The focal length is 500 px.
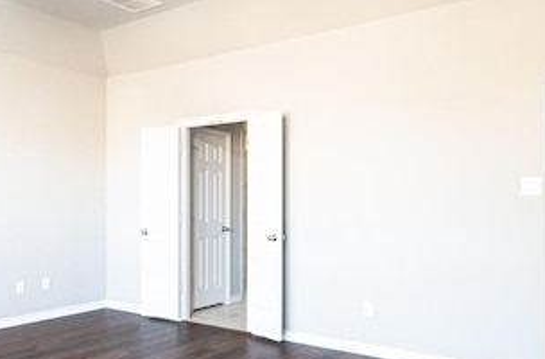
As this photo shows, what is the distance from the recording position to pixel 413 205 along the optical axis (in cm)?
402

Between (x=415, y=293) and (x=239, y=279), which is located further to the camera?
(x=239, y=279)

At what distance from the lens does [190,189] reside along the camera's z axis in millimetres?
5606

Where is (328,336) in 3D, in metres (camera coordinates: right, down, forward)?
(0.51, 1.42, 4.42)

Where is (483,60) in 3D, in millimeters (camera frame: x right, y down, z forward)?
(1572, -880, 3783)

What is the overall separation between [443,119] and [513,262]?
119 centimetres

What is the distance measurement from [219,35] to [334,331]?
300 centimetres

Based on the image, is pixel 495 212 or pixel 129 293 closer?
pixel 495 212

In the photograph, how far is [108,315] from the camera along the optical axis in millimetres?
5641

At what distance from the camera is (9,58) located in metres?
5.16

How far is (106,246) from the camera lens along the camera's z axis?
606 centimetres

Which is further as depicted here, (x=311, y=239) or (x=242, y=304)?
(x=242, y=304)

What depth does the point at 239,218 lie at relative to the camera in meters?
6.55

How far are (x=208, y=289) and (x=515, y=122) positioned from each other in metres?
3.91

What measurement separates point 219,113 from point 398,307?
103 inches

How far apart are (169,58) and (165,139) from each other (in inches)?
34.4

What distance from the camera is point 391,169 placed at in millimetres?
4137

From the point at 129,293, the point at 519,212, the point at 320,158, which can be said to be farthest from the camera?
the point at 129,293

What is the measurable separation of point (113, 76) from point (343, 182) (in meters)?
3.31

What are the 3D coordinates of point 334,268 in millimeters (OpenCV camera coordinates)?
(554, 803, 4418)

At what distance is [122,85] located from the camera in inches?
237

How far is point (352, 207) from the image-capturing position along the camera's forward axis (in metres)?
4.33

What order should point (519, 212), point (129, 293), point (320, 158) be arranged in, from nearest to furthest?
1. point (519, 212)
2. point (320, 158)
3. point (129, 293)
